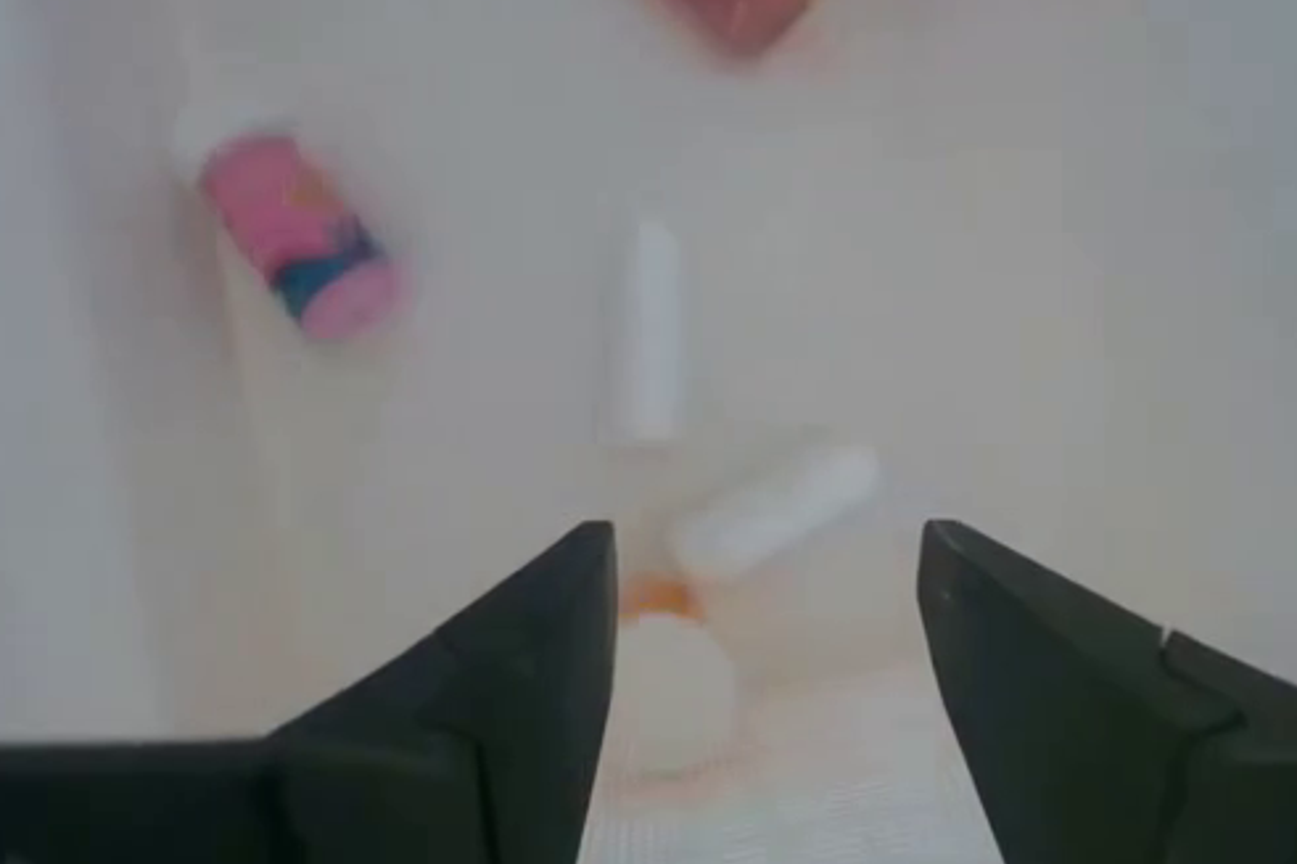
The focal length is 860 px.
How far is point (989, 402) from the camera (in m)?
0.312
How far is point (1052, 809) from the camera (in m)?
0.073
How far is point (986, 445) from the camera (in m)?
0.313
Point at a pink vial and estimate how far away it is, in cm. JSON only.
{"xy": [297, 236], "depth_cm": 27.5}
